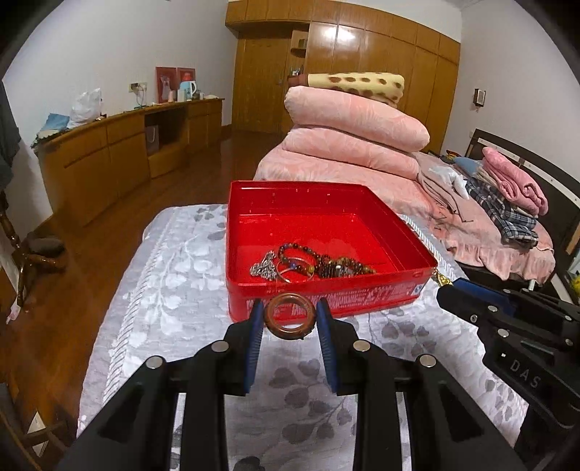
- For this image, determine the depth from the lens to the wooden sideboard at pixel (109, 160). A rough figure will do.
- 40 inches
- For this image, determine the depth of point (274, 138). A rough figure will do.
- 123 inches
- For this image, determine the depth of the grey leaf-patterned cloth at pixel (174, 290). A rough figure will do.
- 10 inches
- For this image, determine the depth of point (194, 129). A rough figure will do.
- 75 inches
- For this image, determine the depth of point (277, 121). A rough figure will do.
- 132 inches
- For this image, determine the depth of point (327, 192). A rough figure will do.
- 16 inches
